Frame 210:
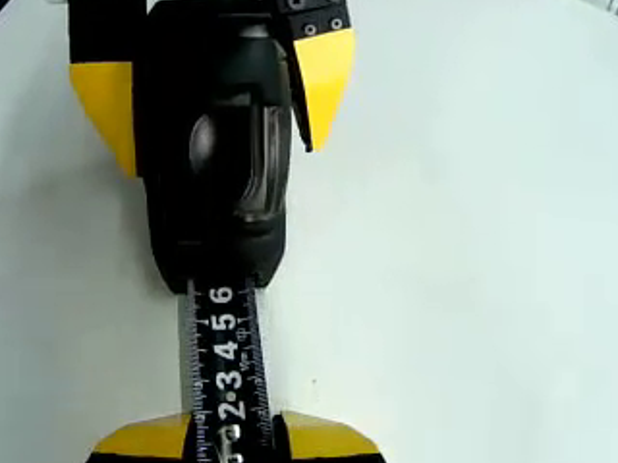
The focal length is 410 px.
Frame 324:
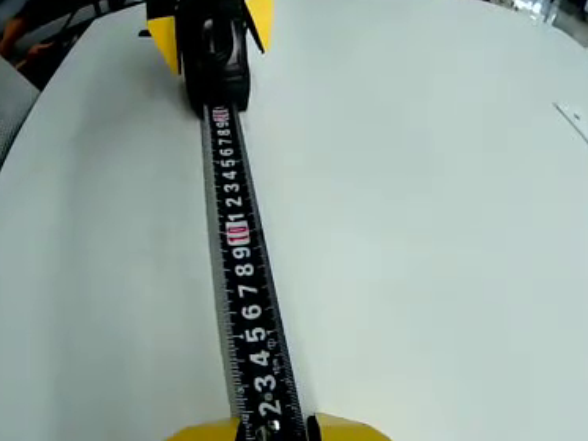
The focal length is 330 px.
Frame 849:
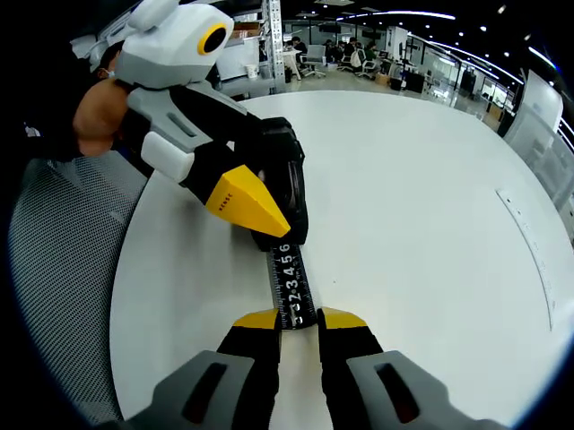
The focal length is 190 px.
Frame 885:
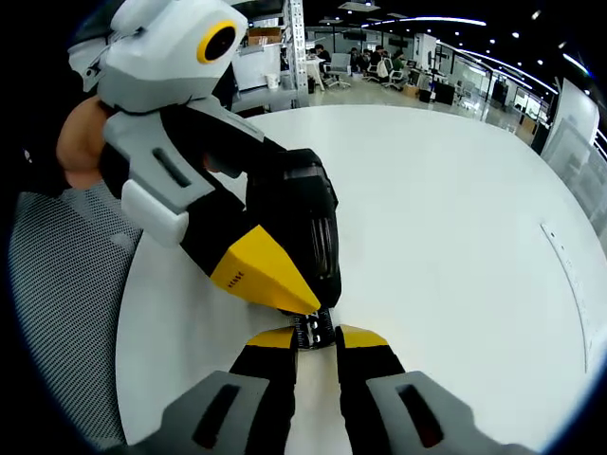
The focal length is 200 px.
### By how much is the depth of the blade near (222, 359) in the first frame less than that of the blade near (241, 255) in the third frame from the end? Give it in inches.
1.0 inches.

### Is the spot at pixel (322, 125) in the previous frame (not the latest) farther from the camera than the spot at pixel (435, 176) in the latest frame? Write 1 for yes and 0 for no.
1

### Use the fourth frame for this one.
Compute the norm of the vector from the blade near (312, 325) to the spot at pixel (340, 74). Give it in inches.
190.6 inches.

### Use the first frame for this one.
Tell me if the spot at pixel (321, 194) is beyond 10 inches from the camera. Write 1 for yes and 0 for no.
0

